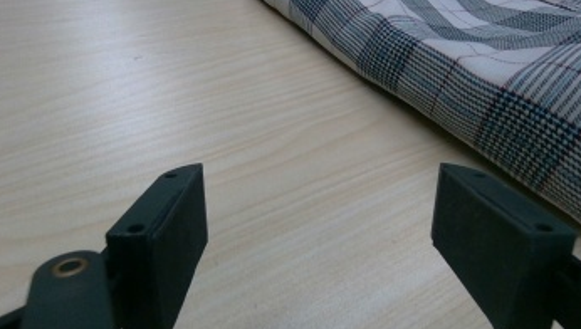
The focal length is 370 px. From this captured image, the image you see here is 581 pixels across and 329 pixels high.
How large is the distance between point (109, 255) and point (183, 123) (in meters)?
0.15

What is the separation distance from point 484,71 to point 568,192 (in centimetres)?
6.6

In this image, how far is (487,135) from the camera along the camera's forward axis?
177 mm

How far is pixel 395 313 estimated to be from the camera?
0.13 meters

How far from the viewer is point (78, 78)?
0.24 m

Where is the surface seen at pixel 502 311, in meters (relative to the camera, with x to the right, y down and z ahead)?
(0.043, 0.030, 0.073)

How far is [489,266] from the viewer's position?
77 millimetres

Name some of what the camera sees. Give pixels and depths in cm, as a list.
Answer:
- cloth (479, 52): 19.3 cm

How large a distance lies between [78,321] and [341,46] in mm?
239

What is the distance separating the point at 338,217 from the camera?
0.17 meters

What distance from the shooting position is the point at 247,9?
1.108 feet

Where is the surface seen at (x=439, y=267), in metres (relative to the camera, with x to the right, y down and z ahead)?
(0.061, 0.042, 0.150)

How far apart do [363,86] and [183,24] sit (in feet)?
0.54

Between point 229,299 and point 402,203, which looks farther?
point 402,203

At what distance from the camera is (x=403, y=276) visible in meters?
0.15

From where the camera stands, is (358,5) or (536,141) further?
(358,5)

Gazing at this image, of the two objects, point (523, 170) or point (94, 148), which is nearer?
point (523, 170)

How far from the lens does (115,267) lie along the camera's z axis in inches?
2.70
